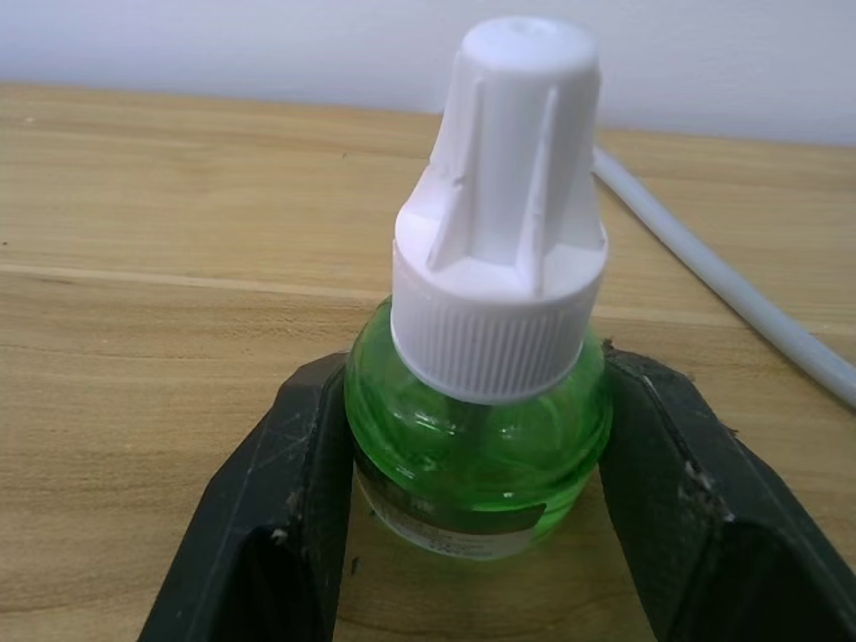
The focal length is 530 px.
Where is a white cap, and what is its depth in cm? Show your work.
Pixel: (500, 244)
Edges: (403, 207), (598, 214)
Size in the image = sqrt((598 - 403)^2 + (214 - 207)^2) = 195 px
Actual size: about 2.2 cm
Distance from the camera = focal length * actual size / size in the image = 530 * 2.2 / 195 = 6.0 cm
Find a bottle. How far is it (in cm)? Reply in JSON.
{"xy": [479, 401], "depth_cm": 6.6}
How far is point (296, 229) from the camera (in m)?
0.143
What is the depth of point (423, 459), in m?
0.072
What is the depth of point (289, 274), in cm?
13.1
